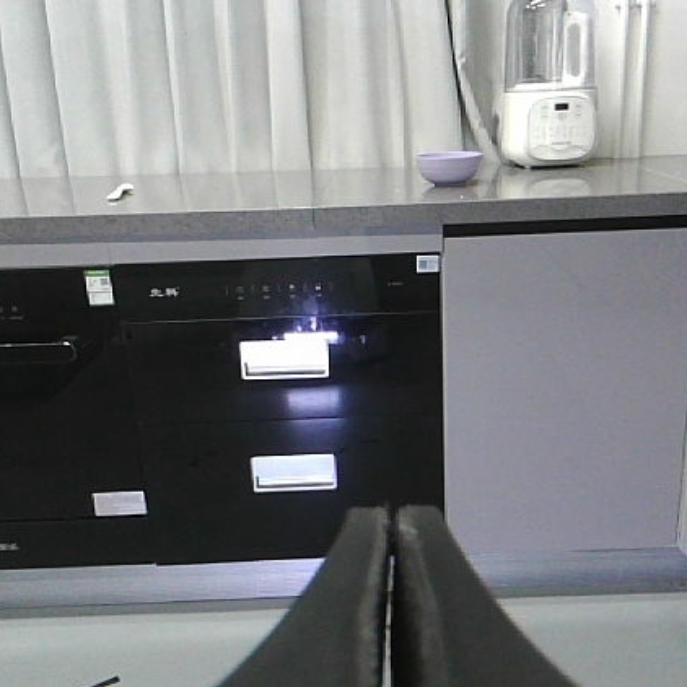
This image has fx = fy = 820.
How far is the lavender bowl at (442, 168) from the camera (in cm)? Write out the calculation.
Actual size ≈ 11.3 cm
Endpoints: (419, 168), (477, 168)
Size in the image = 477 - 419 = 58 px
Distance from the camera = focal length × actual size / size in the image = 820 × 11.3 / 58 = 159.8 cm
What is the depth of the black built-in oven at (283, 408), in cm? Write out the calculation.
Actual size ≈ 57.6 cm
Endpoints: (138, 415), (441, 401)
Size in the image = √((441 - 138)² + (415 - 401)²) = 303 px
Distance from the camera = focal length × actual size / size in the image = 820 × 57.6 / 303 = 155.9 cm
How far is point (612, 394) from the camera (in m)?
1.551
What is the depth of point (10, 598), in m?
1.706
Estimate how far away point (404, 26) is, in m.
1.942
